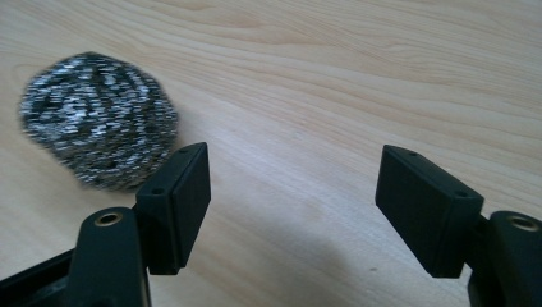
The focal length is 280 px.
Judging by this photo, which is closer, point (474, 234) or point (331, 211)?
point (474, 234)

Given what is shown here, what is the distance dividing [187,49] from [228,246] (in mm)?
146

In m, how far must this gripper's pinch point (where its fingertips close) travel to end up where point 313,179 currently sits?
0.038

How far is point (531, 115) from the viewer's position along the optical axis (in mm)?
171

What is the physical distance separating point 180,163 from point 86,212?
8.9 centimetres

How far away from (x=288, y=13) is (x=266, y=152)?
0.446 ft

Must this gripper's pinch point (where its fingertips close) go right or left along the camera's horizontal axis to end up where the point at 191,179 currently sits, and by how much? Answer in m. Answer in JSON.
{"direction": "left", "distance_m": 0.032}

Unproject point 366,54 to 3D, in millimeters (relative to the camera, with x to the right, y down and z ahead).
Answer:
(69, -72, 200)

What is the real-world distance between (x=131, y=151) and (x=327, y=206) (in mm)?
96

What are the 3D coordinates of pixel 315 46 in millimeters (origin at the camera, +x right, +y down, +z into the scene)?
(33, -78, 204)

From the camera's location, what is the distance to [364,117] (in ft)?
0.556

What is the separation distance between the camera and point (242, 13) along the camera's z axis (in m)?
0.227

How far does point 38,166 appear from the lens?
151mm

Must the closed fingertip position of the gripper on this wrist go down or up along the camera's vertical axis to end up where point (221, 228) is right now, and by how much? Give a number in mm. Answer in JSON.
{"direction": "down", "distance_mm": 29}

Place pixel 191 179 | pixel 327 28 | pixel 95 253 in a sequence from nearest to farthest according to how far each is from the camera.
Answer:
pixel 95 253, pixel 191 179, pixel 327 28

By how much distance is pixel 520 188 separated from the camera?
0.145 meters

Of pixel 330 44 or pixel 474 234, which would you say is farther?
pixel 330 44

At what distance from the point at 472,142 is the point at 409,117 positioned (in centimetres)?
3.7

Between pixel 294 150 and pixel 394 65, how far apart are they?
101mm

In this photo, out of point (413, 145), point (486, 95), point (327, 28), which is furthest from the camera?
point (327, 28)

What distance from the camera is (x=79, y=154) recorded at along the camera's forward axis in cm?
11.2

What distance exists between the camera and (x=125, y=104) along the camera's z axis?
0.389 feet

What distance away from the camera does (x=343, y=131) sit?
0.164 m

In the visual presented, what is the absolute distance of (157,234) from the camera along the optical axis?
0.068m

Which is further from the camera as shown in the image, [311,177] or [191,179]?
[311,177]

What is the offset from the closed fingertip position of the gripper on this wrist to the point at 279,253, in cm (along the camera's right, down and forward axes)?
(-0.5, 3.9, 1.5)

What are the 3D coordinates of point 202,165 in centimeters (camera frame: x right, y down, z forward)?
(-2.3, 0.4, 9.3)
